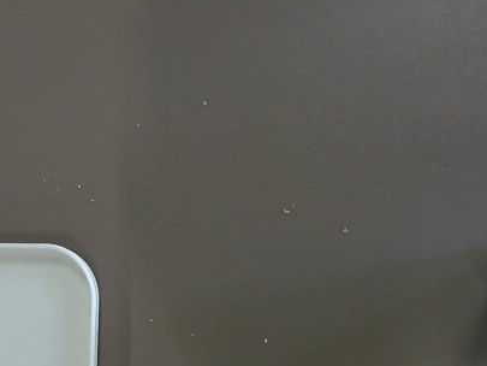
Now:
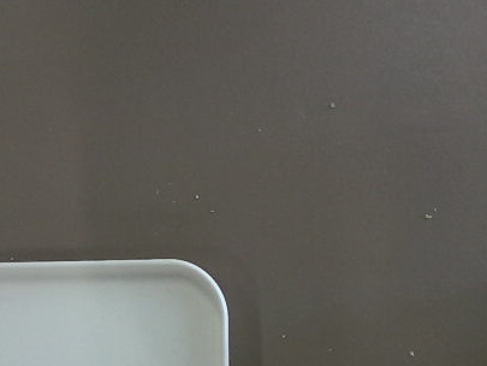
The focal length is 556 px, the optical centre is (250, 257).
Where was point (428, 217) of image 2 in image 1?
[286, 212]
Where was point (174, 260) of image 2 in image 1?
[56, 246]
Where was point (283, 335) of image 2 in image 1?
[150, 319]
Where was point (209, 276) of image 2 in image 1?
[84, 262]
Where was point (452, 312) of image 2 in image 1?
[304, 303]
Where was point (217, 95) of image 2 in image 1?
[101, 91]
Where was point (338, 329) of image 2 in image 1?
[200, 315]
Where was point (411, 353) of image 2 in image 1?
[265, 340]
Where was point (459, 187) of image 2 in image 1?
[316, 184]
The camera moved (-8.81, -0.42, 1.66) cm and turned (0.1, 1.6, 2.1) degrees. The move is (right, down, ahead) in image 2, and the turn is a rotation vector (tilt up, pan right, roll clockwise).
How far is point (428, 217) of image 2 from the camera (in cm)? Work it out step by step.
Same point in image 1: (286, 212)
Lens distortion: small
Without the rotation = (286, 212) rotated by (-0.1, -1.6, -2.1) degrees = (269, 212)
Parallax in x = 269 - 428 = -159 px
Pixels from centre = 269 - 250 = 19 px
Depth = (focal length × move right - pixels from centre × move ahead) / parallax = (556 × (-8.81) - 19 × 1.66) / (-159) = (-4898.36 - 31.54) / (-159) = -4929.9 / (-159) = 31.0 cm
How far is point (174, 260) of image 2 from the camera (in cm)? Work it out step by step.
Same point in image 1: (56, 246)
Lens distortion: small
Without the rotation = (56, 246) rotated by (-0.1, -1.6, -2.1) degrees = (38, 254)
Parallax in x = 38 - 174 = -136 px
Pixels from centre = 38 - 250 = -212 px
Depth = (focal length × move right - pixels from centre × move ahead) / parallax = (556 × (-8.81) - (-212) × 1.66) / (-136) = (-4898.36 - (-351.92)) / (-136) = -4546.44 / (-136) = 33.4 cm
